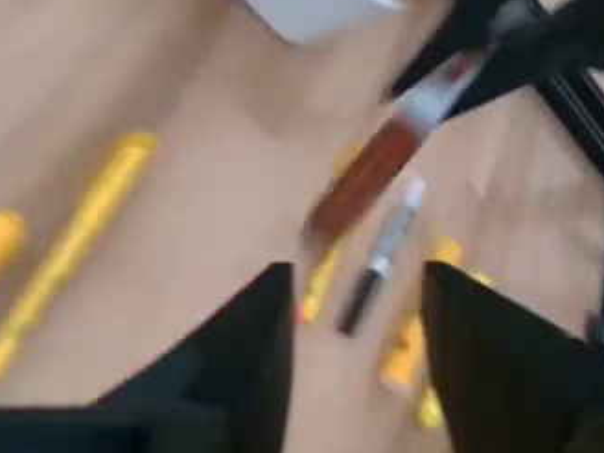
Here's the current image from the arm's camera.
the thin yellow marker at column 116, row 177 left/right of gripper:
left
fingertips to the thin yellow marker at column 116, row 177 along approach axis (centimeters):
18
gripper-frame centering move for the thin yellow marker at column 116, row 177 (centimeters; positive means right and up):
-11, -4
